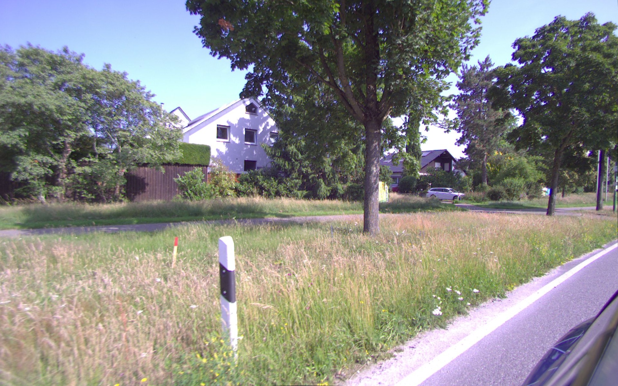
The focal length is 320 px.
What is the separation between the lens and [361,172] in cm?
2355

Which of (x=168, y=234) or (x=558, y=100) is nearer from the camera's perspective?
(x=168, y=234)

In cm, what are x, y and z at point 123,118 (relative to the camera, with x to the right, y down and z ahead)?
(-1026, -384, 1803)

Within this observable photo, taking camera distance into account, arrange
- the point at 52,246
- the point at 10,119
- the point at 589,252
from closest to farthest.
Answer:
the point at 52,246, the point at 589,252, the point at 10,119

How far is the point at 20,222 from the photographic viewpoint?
33.2 ft

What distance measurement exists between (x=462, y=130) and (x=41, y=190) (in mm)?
42391

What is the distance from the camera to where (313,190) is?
22243 millimetres

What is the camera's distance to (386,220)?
9966 mm

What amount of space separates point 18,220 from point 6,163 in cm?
549

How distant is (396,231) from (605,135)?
35.9 ft

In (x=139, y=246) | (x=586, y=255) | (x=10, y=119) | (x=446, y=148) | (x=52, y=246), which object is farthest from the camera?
(x=446, y=148)

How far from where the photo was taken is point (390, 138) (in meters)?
8.85

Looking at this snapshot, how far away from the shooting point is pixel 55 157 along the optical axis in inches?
560

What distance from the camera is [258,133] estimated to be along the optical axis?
95.9ft

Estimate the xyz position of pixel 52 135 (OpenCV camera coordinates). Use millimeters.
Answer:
(-12317, -2525, 15610)

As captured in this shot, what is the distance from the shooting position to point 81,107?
1413cm

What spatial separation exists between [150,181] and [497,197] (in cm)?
2801

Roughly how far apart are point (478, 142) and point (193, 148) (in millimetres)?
30460

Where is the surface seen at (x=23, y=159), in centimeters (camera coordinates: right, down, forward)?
(-1140, -118, 1297)

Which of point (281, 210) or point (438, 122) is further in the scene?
point (281, 210)

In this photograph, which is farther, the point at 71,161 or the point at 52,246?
the point at 71,161

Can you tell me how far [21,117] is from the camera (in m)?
12.9

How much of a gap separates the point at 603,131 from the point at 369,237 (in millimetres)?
12321
